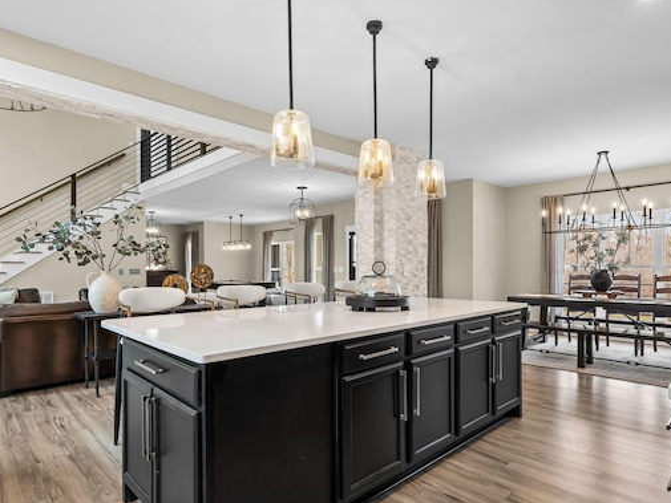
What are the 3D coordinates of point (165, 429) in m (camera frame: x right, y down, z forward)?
(-0.69, 0.72, 1.71)

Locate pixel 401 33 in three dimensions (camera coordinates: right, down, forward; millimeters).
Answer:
(460, -1494, 2873)

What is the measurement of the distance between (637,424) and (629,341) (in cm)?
396

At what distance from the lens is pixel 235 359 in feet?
5.07

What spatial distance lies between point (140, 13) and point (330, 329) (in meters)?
2.32

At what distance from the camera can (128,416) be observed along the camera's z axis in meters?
2.02

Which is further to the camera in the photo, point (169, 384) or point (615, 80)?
point (615, 80)

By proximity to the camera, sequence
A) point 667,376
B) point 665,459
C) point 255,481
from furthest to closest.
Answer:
point 667,376 > point 665,459 > point 255,481

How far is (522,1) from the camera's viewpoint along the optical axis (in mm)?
2474

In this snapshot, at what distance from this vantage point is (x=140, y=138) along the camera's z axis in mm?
9423

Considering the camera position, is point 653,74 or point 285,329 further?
point 653,74

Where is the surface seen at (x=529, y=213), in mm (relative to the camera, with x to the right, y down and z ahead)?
(3639, -719, 7689)

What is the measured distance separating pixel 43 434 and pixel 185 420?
2.13 m

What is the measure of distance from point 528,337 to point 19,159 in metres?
9.14

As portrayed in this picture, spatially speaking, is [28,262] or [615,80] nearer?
[615,80]

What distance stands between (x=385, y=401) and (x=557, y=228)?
627 centimetres

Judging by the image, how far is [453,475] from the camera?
2292 millimetres

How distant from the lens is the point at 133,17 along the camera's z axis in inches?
107

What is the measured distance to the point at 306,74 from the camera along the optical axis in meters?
3.49

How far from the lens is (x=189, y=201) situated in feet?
30.0

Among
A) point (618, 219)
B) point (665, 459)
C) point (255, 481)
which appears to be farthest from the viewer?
point (618, 219)

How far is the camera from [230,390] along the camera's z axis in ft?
5.02

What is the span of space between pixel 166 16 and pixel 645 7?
2.94m
